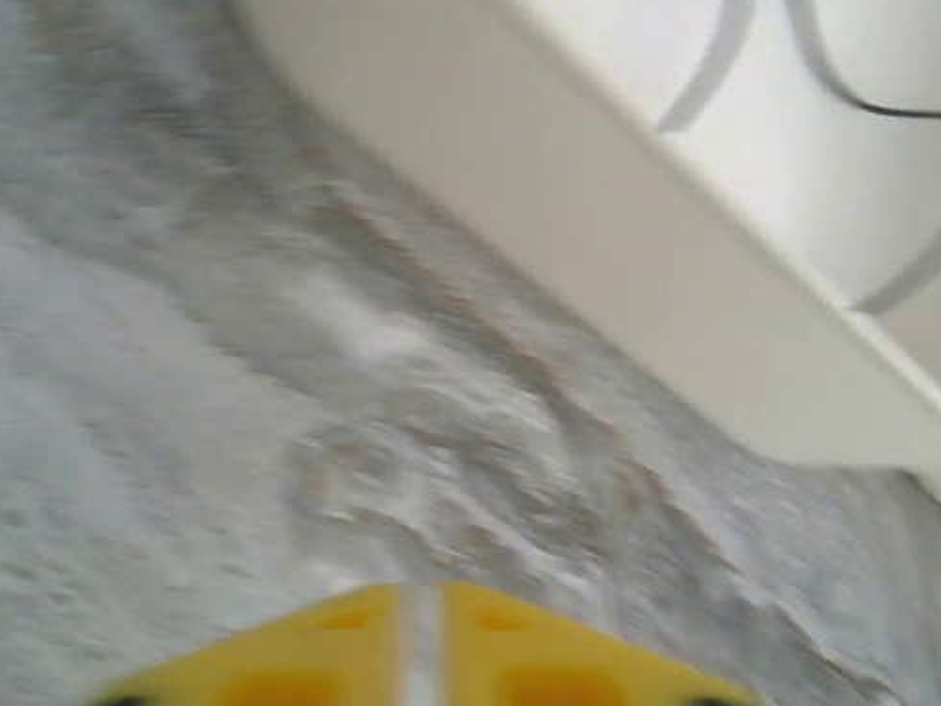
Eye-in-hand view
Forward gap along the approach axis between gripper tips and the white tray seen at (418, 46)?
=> Roughly 7.6 cm ahead of the tips.
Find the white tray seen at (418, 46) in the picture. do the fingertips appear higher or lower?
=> The fingertips are lower in the picture.
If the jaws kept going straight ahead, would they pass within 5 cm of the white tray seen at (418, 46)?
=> no
